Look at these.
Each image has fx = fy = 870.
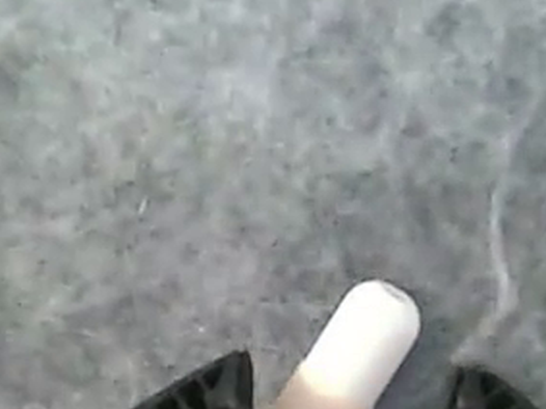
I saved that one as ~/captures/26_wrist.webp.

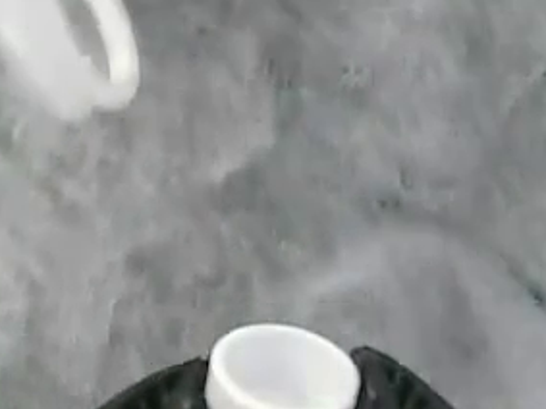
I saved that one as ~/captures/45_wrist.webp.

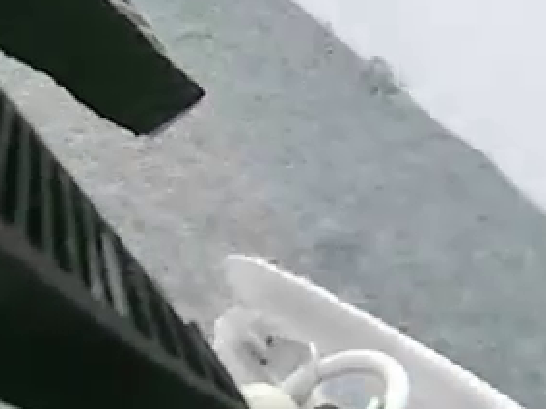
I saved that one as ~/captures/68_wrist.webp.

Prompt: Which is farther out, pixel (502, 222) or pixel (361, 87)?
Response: pixel (361, 87)

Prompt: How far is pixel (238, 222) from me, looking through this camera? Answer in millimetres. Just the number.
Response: 420

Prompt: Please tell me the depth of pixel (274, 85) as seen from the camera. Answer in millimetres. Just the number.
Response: 531

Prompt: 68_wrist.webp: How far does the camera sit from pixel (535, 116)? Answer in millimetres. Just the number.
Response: 544

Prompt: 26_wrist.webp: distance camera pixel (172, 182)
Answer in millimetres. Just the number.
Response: 145

